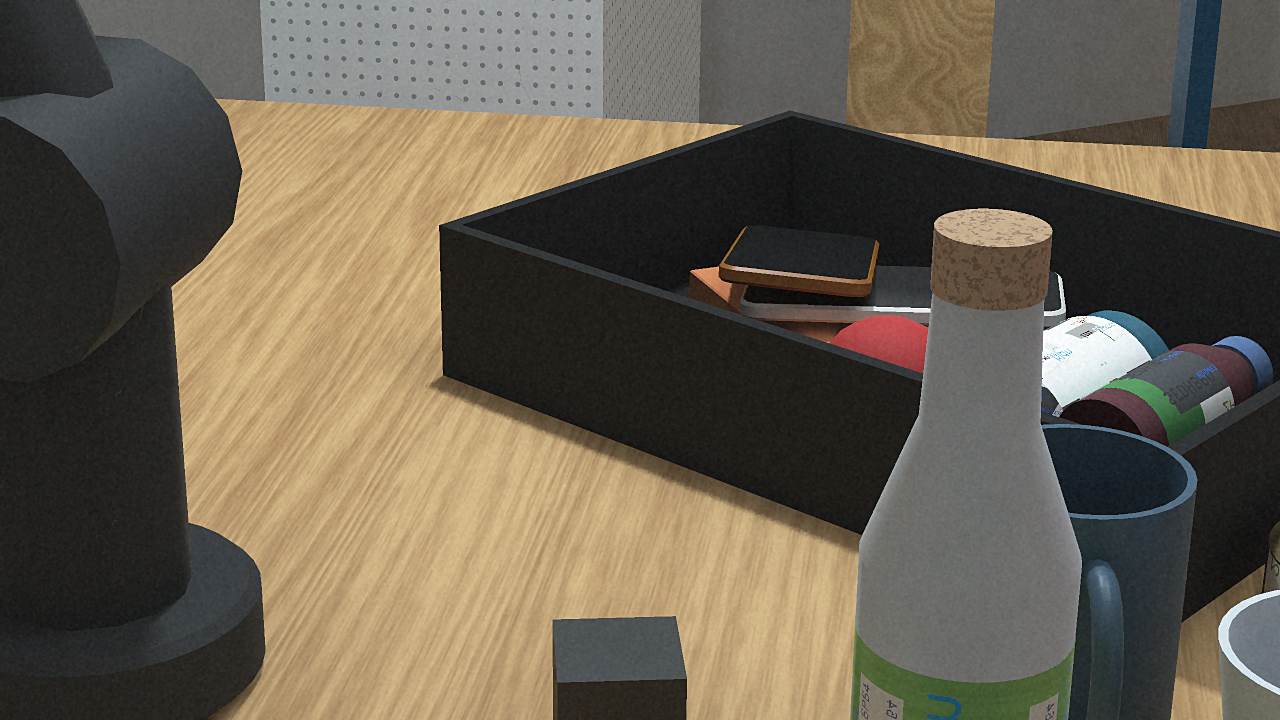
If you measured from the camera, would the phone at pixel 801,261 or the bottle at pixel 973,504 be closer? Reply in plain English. The bottle is nearer the lens.
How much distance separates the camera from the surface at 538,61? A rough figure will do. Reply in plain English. Roughly 2.2 m from the viewpoint.
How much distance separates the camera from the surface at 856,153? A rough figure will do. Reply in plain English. The camera is 1.2 m from the surface at 856,153.
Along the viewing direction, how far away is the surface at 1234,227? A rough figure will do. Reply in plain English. 1.1 m or so.
